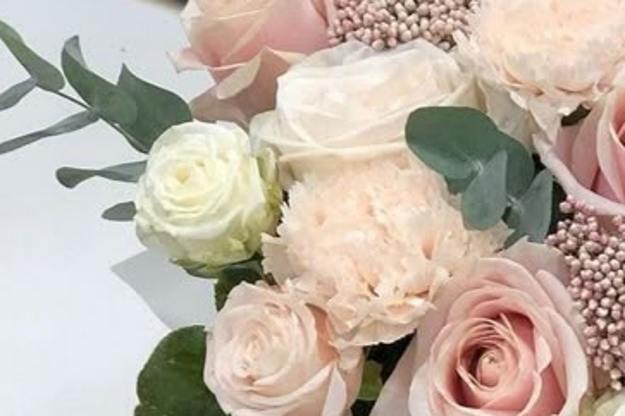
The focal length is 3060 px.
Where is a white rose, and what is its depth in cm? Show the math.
Pixel: (357, 104)
Edges: (259, 141), (462, 64)
Size in the image = √((462 − 259)² + (141 − 64)²) = 217 px
True size ≈ 7.9 cm
Distance = focal length × true size / size in the image = 3060 × 7.9 / 217 = 111.4 cm
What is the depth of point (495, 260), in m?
1.077
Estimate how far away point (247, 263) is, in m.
1.131
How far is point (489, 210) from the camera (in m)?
1.071
